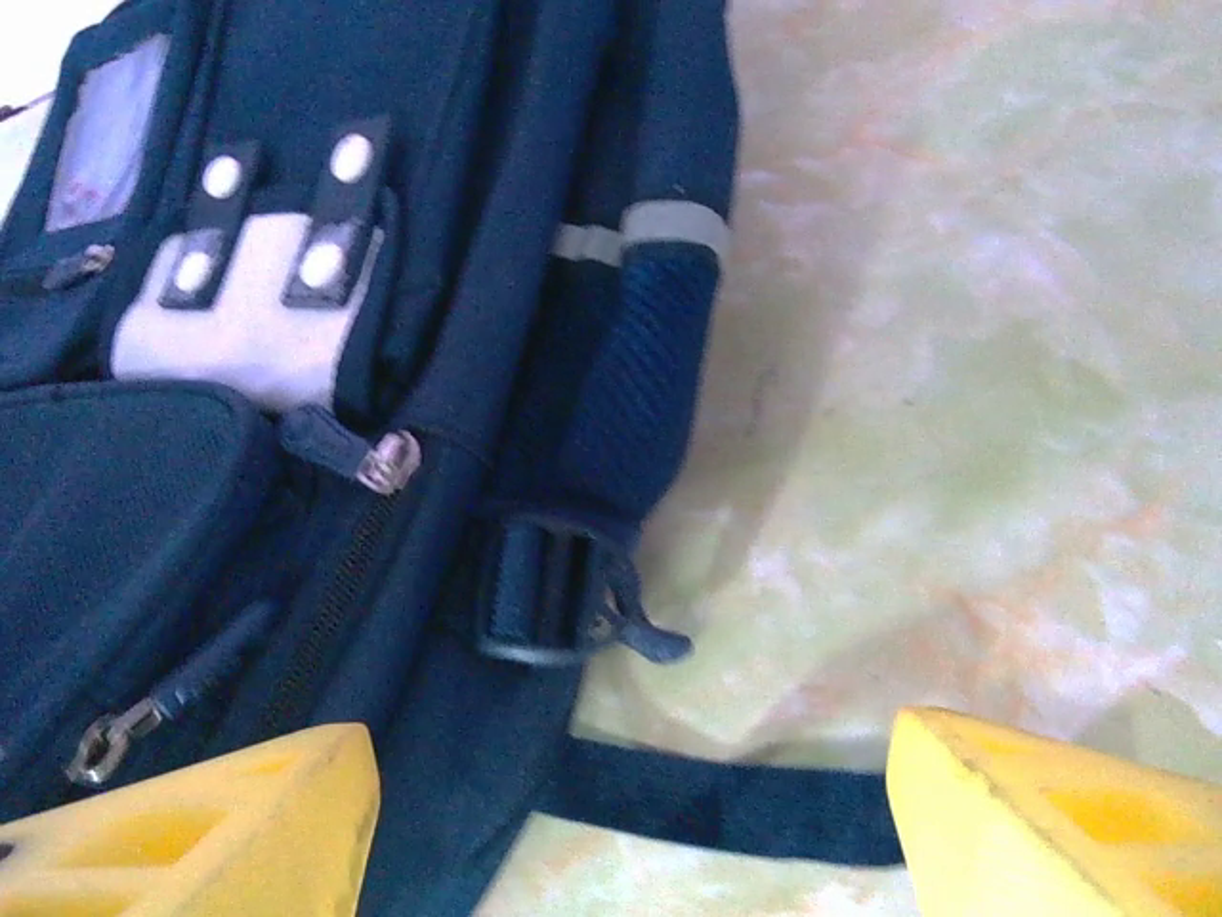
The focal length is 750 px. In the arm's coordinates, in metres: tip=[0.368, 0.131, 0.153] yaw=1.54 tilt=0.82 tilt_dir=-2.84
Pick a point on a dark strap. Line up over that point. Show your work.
Dark strap: pixel (726, 803)
Where the gripper would land: (792, 725)
Error right in the image ≈ -0.020 m
Error up in the image ≈ -0.021 m
Image right, in the arm's axes = (cos(yaw), sin(yaw)) = (cos(1.54), sin(1.54)) = (0.031, 1.000)
Image up, in the arm's axes = (-sin(yaw), cos(yaw)) = (-1.000, 0.031)
Move = error right × image right + error up × image up = -0.020 × (0.031, 1.000) + (-0.021) × (-1.000, 0.031) = (0.020, -0.021) m
Target = tip + move = (0.368, 0.131) + (0.020, -0.021) = (0.388, 0.110) m
Distance to move = √(0.020² + (-0.021)²) = 0.029 m
Lined up already (within 0.02 m)? 0.029 ≥ 0.02, so no
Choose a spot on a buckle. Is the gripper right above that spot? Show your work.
Buckle: pixel (539, 593)
Where the gripper would land: (792, 725)
Error right in the image ≈ -0.044 m
Error up in the image ≈ 0.032 m
Image right, in the arm's axes = (cos(yaw), sin(yaw)) = (cos(1.54), sin(1.54)) = (0.031, 1.000)
Image up, in the arm's axes = (-sin(yaw), cos(yaw)) = (-1.000, 0.031)
Move = error right × image right + error up × image up = -0.044 × (0.031, 1.000) + 0.032 × (-1.000, 0.031) = (-0.033, -0.043) m
Target = tip + move = (0.368, 0.131) + (-0.033, -0.043) = (0.335, 0.088) m
Distance to move = √((-0.033)² + (-0.043)²) = 0.054 m
Lined up (within 0.02 m)? 0.054 ≥ 0.02, so no
